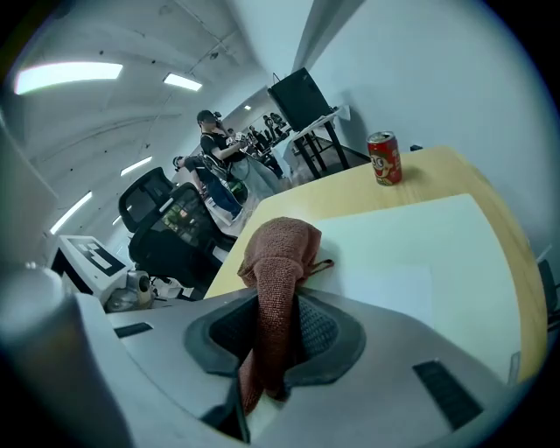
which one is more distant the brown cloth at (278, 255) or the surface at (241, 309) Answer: The brown cloth at (278, 255).
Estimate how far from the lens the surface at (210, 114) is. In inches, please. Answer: 45 inches.
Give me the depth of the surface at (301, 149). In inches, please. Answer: 55 inches.
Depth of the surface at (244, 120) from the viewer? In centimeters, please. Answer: 360 centimeters.
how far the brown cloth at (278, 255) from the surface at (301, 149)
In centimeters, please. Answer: 158 centimeters.
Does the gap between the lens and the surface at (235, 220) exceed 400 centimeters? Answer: Nope.
